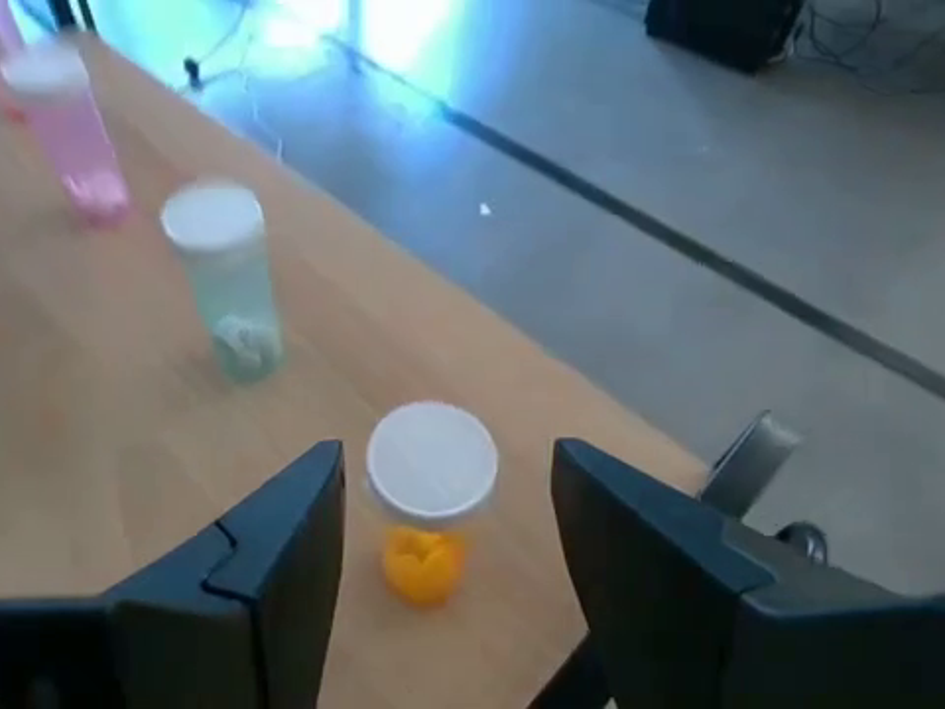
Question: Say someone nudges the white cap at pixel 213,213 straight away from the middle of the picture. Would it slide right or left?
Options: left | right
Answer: left

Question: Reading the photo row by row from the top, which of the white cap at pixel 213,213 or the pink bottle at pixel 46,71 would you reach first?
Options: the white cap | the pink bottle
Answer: the pink bottle

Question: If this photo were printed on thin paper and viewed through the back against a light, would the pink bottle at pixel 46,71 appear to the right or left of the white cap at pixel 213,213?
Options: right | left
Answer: right

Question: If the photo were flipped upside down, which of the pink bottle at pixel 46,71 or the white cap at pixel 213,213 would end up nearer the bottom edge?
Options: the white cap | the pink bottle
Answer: the pink bottle

